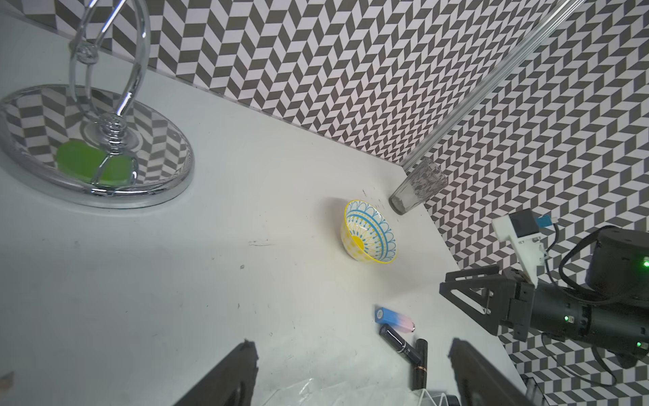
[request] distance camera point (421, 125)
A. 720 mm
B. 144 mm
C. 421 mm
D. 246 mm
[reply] A
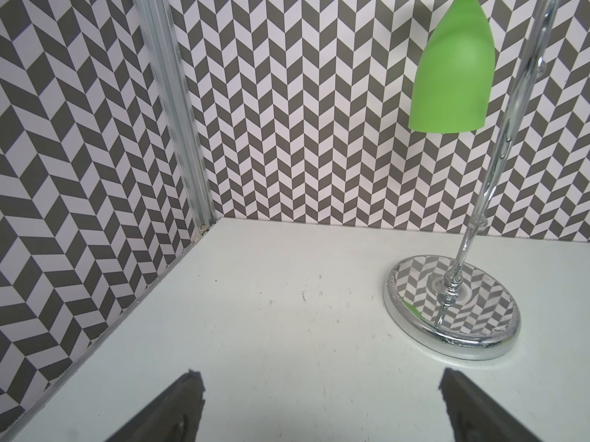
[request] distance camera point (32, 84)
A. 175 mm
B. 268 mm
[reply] B
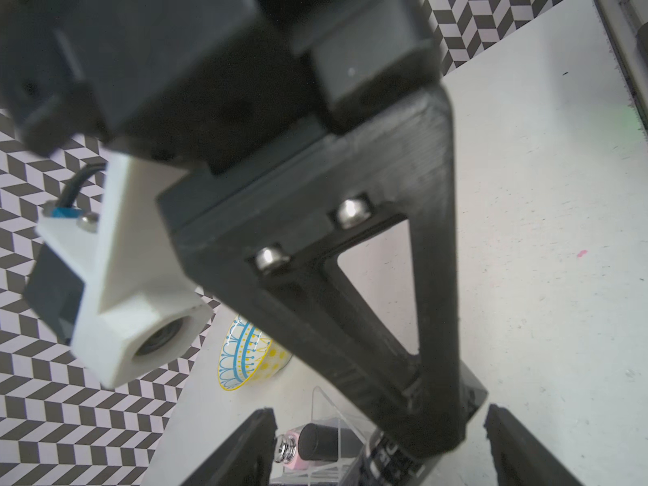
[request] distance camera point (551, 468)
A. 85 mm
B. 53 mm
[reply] B
